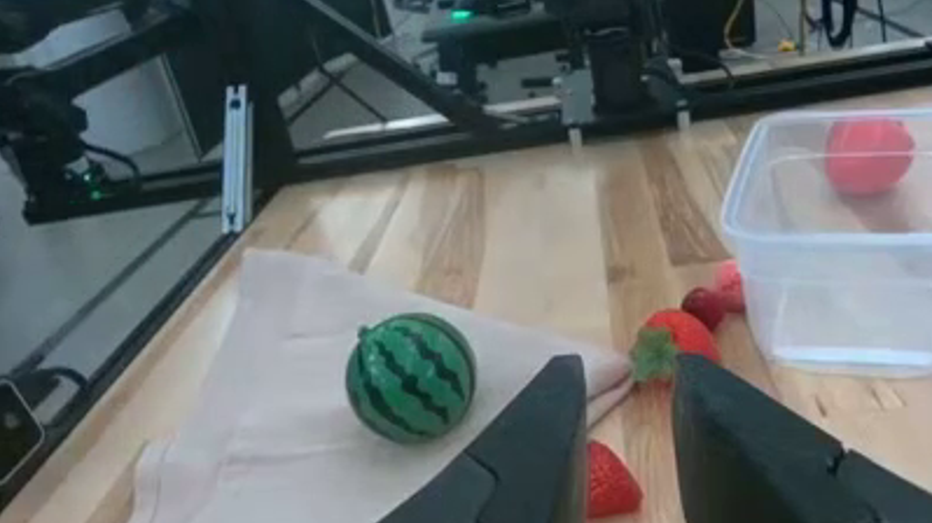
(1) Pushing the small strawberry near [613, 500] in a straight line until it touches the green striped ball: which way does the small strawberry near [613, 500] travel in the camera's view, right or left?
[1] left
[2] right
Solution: 1
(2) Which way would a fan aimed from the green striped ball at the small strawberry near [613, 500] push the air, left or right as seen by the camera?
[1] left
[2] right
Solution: 2
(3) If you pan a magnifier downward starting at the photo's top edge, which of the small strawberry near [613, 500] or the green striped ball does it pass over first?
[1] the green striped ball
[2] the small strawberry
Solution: 1
